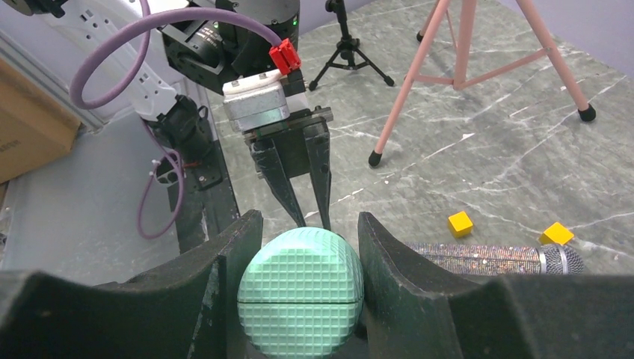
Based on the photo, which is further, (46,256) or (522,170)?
(46,256)

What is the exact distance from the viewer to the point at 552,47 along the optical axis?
45.0 centimetres

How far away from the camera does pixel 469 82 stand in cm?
55.3

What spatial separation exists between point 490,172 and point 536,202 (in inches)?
3.00

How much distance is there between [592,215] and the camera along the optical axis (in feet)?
1.448

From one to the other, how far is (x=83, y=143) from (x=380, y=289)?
96.7cm

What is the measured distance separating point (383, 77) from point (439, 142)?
0.205m

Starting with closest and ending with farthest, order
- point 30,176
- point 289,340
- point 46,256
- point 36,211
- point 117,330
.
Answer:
point 117,330
point 289,340
point 46,256
point 36,211
point 30,176

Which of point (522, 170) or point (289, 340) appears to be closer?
point (289, 340)

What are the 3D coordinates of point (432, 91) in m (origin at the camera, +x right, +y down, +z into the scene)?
(0.215, -0.169, 0.634)

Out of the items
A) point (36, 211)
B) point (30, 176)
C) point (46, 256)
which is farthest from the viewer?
point (30, 176)

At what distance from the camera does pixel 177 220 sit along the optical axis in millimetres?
606

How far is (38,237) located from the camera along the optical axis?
67.4cm

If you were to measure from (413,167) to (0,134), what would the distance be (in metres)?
0.884

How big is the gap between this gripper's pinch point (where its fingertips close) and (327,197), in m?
0.162

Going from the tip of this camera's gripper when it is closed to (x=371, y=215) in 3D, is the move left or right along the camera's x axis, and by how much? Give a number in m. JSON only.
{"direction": "right", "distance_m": 0.026}

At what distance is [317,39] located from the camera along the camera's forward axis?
82.2cm

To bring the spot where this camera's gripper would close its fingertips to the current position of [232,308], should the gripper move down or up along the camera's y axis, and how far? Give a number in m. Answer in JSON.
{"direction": "down", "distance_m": 0.021}

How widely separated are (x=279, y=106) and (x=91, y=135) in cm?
82.7

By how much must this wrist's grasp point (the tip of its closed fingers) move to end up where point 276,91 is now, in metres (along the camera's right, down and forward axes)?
(-0.025, -0.076, 0.065)

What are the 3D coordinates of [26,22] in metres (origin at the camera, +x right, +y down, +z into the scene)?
(-0.601, -0.315, 0.653)

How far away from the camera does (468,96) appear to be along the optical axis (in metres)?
0.606

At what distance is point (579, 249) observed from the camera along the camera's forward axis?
1.387ft

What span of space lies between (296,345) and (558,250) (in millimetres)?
409

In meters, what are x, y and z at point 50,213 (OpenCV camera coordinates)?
(-0.599, 0.078, 0.705)

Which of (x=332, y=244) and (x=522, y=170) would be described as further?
(x=522, y=170)

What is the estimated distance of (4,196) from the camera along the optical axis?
0.779 metres
